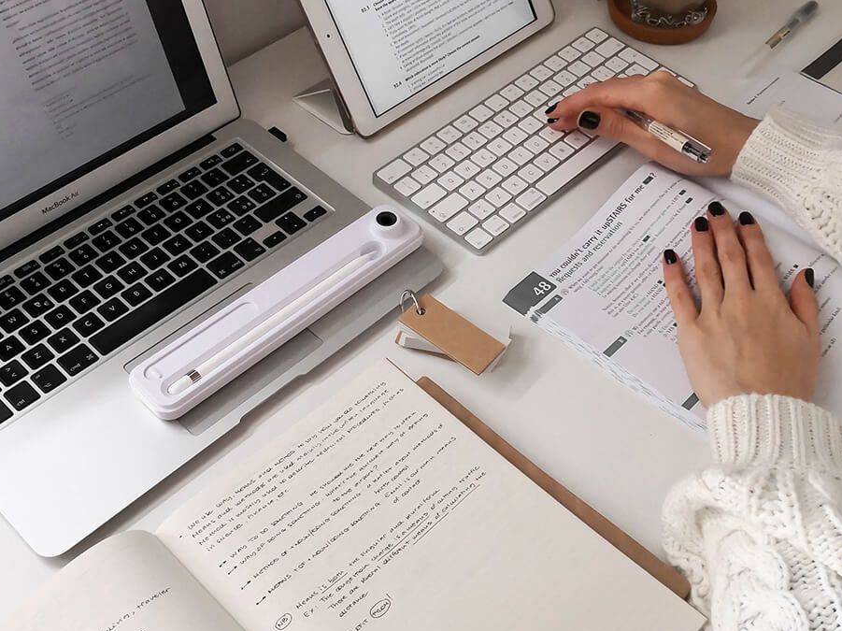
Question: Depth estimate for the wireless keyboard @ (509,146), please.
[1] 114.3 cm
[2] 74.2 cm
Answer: 1

